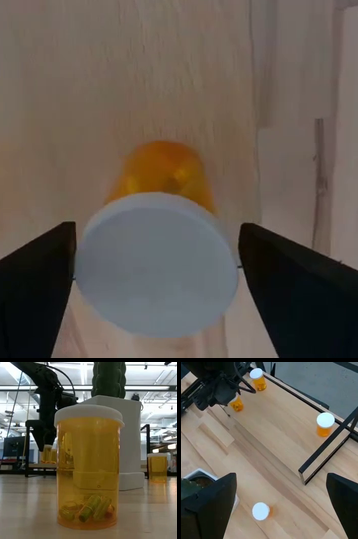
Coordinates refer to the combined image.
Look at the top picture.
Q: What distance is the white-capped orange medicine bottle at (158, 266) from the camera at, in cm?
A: Looks like 8.4 centimeters.
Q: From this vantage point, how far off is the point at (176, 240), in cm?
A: About 8.2 centimeters from the camera.
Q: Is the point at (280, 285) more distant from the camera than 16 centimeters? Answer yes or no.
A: No
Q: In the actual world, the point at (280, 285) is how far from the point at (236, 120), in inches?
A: 2.9 inches
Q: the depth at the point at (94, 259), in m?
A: Looks like 0.083 meters.
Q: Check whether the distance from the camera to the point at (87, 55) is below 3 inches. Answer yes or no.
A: No
